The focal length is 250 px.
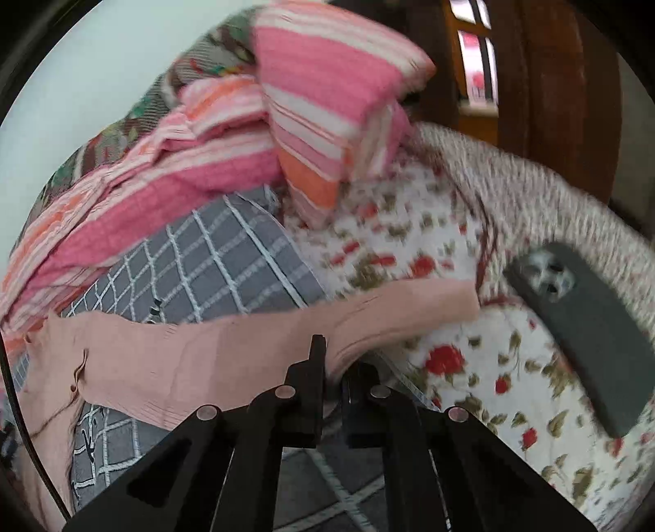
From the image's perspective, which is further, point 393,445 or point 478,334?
point 478,334

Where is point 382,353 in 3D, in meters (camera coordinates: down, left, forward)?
(0.041, -0.027, 0.133)

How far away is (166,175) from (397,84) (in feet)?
1.000

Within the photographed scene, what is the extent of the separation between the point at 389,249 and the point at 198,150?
0.288 m

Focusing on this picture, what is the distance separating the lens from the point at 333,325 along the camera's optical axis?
15.6 centimetres

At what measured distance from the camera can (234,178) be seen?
310 millimetres

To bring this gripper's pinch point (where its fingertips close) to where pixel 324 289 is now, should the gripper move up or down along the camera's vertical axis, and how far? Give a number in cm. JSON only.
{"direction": "up", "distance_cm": 2.9}

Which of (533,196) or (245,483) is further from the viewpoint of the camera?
(533,196)

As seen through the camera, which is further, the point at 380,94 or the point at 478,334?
the point at 380,94

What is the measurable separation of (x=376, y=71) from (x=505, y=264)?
0.598 ft

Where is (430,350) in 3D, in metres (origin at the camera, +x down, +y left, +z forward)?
(0.039, -0.053, 0.127)

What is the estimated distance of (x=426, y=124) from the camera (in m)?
0.314

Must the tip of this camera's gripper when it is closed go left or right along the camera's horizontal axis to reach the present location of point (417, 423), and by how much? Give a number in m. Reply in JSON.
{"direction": "right", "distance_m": 0.023}

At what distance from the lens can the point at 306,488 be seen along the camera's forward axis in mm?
94

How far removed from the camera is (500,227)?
17.3cm

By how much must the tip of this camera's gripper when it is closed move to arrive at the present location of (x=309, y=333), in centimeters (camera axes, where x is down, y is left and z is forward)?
(-0.2, 1.6, 2.8)

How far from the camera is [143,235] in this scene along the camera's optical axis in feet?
0.972

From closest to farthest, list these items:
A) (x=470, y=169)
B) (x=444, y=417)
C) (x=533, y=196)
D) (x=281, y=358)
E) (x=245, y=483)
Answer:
1. (x=245, y=483)
2. (x=444, y=417)
3. (x=281, y=358)
4. (x=533, y=196)
5. (x=470, y=169)

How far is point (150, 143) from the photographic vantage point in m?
0.275

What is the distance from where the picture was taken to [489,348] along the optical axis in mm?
118

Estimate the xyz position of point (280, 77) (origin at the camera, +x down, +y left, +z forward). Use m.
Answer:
(-0.207, 0.054, 0.193)

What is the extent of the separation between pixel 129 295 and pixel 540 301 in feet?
1.350

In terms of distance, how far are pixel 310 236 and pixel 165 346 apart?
17.6 cm

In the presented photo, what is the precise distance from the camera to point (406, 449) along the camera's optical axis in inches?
2.02

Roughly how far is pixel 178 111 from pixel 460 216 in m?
0.411

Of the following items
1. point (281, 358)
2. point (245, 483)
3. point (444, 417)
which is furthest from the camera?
point (281, 358)

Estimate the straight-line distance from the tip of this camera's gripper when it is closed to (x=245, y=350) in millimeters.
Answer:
69
